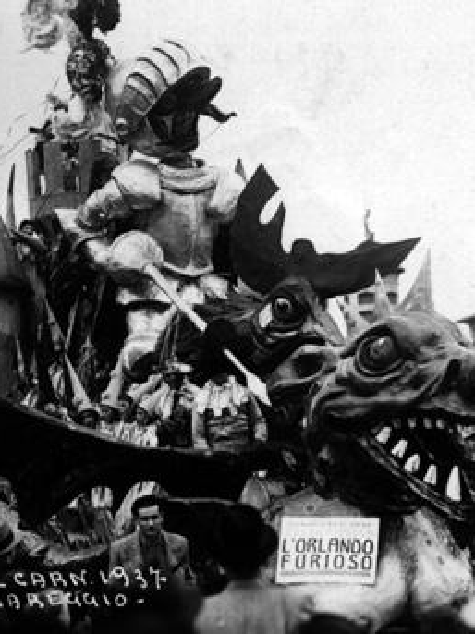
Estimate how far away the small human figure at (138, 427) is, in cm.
1119.5
